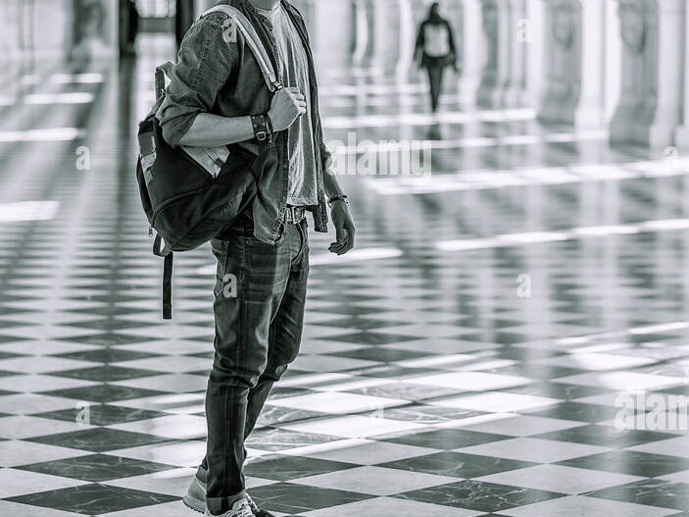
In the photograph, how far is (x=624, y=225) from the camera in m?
13.7

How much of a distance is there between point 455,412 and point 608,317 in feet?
8.10

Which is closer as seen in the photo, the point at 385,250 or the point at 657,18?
the point at 385,250

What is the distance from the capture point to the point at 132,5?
50601mm

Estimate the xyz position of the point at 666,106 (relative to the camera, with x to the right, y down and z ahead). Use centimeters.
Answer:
(338, -159, 2080)

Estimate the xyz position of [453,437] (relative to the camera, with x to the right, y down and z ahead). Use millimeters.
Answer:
(376, 616, 6908)

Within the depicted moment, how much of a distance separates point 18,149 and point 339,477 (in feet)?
47.3

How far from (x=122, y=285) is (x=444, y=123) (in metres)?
15.0

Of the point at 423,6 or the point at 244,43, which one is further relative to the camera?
the point at 423,6

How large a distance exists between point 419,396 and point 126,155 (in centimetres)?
1236

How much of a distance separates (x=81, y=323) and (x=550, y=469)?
3.66 metres

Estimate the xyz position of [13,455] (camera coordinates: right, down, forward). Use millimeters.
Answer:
(-1089, 648, 6602)

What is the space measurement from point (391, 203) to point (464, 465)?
8.96 meters

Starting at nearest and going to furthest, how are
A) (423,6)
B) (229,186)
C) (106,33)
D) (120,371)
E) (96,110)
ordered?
(229,186) < (120,371) < (96,110) < (423,6) < (106,33)

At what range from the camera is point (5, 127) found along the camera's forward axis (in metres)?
23.6

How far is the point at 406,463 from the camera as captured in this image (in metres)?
6.50

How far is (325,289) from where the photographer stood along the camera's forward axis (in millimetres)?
10707

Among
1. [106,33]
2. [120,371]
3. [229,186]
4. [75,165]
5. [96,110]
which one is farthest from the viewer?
[106,33]

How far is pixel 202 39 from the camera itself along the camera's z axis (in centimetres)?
524

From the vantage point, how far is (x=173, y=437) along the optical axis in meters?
6.92

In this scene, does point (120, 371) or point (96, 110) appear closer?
point (120, 371)

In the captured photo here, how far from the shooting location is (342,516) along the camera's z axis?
228 inches

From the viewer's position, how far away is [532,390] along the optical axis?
775 centimetres
